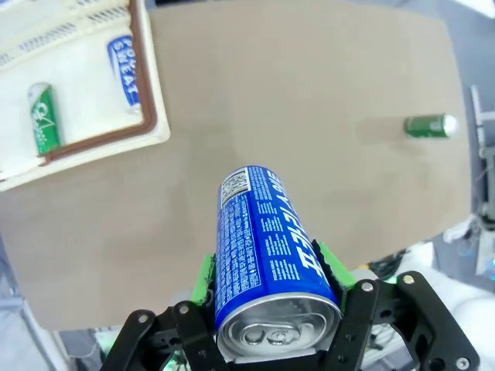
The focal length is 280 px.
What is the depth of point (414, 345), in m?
0.082
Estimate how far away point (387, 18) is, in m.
0.532
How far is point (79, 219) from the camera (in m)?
0.460
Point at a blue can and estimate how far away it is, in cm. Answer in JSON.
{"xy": [263, 240], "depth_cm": 12.2}
